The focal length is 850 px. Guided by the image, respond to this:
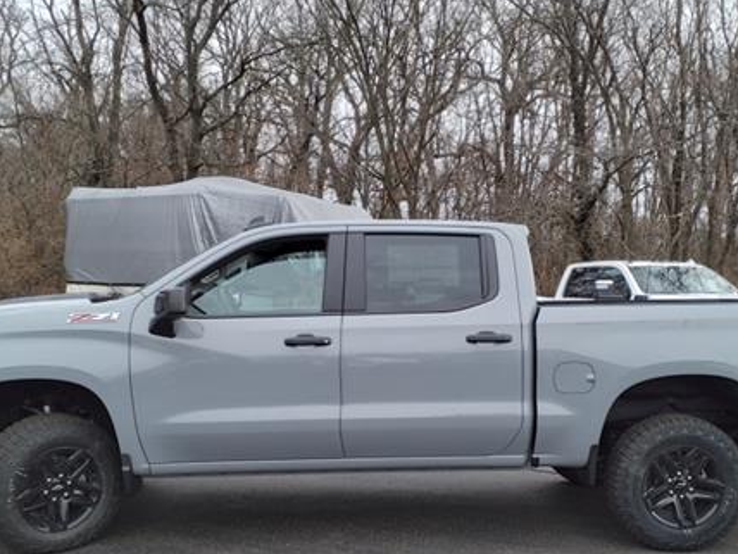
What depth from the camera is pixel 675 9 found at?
63.4 ft

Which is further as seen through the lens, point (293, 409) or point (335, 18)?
point (335, 18)

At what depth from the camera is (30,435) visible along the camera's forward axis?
4.75 m

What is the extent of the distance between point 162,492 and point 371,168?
16.5 metres

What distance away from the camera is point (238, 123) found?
81.3ft

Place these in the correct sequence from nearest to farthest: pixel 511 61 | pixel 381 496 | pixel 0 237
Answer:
pixel 381 496
pixel 0 237
pixel 511 61

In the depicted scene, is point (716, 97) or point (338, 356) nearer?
point (338, 356)

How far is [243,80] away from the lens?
2440cm

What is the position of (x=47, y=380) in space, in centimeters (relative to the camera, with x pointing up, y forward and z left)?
(-59, 484, 183)

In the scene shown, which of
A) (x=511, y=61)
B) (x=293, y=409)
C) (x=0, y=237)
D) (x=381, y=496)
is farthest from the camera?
(x=511, y=61)

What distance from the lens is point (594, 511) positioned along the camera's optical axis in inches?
226

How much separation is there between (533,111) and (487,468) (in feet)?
56.5

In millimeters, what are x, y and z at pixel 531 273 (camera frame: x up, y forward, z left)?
(19, 5075, -976)

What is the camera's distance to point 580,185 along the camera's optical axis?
19.2 metres

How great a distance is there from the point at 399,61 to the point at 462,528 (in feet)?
58.0

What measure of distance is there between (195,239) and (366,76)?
31.9 feet

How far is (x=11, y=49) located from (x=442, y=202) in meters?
13.6

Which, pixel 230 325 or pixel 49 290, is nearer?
pixel 230 325

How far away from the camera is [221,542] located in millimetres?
5072

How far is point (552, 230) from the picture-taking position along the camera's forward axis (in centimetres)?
1955

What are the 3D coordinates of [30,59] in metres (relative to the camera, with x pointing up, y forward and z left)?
(6.18, 24.75, 9.67)

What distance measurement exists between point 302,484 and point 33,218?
1337 centimetres

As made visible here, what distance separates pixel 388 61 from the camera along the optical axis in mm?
21472
